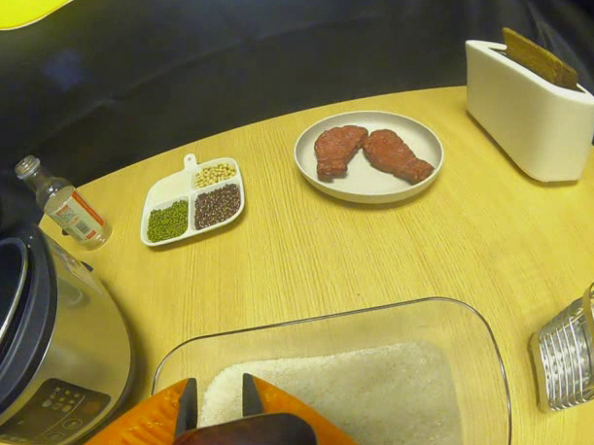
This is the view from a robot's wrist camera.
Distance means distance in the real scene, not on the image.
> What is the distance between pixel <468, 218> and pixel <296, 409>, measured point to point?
roughly 31.9 cm
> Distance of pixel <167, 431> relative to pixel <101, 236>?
roughly 43.8 cm
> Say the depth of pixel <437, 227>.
roughly 33.1 cm
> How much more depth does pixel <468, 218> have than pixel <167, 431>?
roughly 25.3 cm
